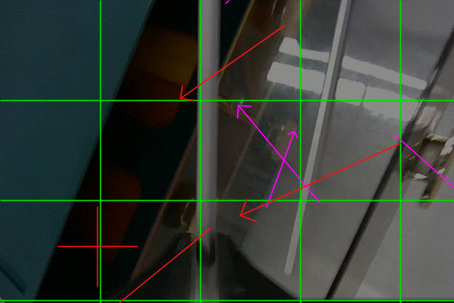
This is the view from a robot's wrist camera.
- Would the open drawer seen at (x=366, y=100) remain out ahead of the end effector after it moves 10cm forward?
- Yes.
